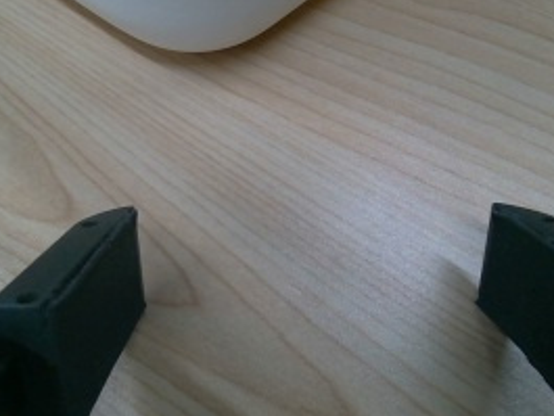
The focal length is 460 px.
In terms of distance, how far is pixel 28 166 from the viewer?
121mm

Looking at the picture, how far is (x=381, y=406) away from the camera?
94 mm

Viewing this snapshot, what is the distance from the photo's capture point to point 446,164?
0.401ft

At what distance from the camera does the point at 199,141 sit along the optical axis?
0.125 metres

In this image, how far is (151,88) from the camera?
0.440 ft

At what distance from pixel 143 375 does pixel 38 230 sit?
0.149 feet

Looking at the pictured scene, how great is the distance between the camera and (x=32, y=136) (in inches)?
4.92

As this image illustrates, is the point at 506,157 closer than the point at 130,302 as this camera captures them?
No

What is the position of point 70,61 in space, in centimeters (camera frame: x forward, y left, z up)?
(13.9, 6.4, 4.5)

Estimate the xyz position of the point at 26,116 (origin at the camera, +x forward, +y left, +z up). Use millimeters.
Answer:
(129, 72, 26)

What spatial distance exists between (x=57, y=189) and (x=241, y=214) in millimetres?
48

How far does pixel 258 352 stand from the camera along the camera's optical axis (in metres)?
0.098

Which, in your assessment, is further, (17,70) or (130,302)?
(17,70)

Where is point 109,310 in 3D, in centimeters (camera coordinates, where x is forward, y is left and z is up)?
(7.4, 2.7, -1.7)

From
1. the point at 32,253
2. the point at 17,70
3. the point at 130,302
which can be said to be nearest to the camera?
the point at 130,302

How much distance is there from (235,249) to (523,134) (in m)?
0.087

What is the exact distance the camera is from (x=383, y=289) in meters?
0.105

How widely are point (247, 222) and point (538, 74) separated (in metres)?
0.101

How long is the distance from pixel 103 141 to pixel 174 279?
0.047 metres

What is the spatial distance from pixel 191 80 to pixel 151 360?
8.1 centimetres

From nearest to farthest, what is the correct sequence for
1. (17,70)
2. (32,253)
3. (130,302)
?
(130,302)
(32,253)
(17,70)

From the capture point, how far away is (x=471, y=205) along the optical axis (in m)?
0.116
